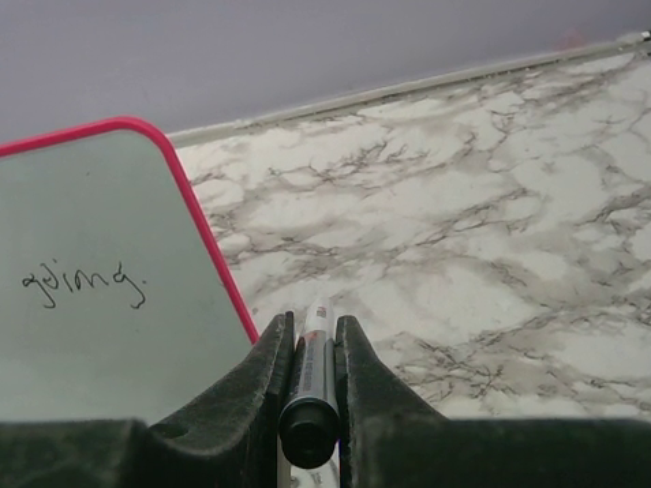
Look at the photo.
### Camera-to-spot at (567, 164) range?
Approximately 21.5 inches.

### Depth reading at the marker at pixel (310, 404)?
Roughly 3.7 inches from the viewpoint.

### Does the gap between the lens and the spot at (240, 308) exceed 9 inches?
Yes

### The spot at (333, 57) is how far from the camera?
Looks like 27.2 inches.

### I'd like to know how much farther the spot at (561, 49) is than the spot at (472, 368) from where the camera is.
8.8 inches.

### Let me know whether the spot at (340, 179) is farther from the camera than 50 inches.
No

